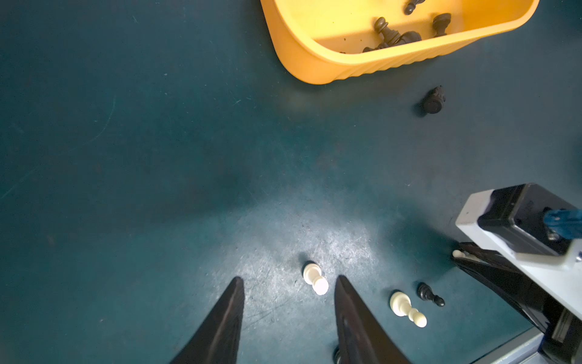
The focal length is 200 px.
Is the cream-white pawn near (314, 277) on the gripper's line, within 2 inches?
No

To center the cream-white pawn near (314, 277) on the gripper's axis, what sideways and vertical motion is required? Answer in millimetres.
It's 23 millimetres to the right and 66 millimetres down.

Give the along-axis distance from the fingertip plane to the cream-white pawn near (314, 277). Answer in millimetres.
61 millimetres along the approach axis.

